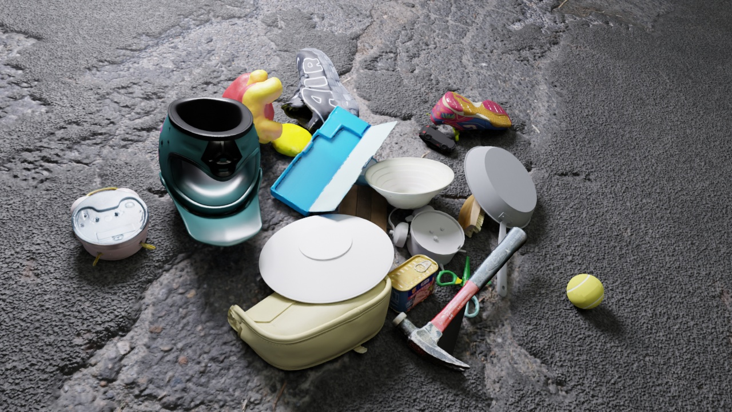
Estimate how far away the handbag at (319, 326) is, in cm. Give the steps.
Edges: (227, 319), (390, 295)
Real span ≈ 26.8 cm
Span in pixels = sqrt((390 - 227)^2 + (319 - 295)^2) = 165 px
Focal length ≈ 520 px
Distance = focal length * real span / span in pixels = 520 * 26.8 / 165 = 84.5 cm
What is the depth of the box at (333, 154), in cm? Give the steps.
Edges: (271, 194), (396, 122)
Real span ≈ 28.6 cm
Span in pixels = sqrt((396 - 271)^2 + (194 - 122)^2) = 144 px
Distance = focal length * real span / span in pixels = 520 * 28.6 / 144 = 103.3 cm
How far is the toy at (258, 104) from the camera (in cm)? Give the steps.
Edges: (236, 78), (281, 134)
Real span ≈ 14.7 cm
Span in pixels = sqrt((281 - 236)^2 + (134 - 78)^2) = 72 px
Distance = focal length * real span / span in pixels = 520 * 14.7 / 72 = 106.2 cm
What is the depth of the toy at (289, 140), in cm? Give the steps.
Edges: (299, 125), (282, 154)
Real span ≈ 7.1 cm
Span in pixels = sqrt((299 - 282)^2 + (154 - 125)^2) = 34 px
Distance = focal length * real span / span in pixels = 520 * 7.1 / 34 = 108.6 cm
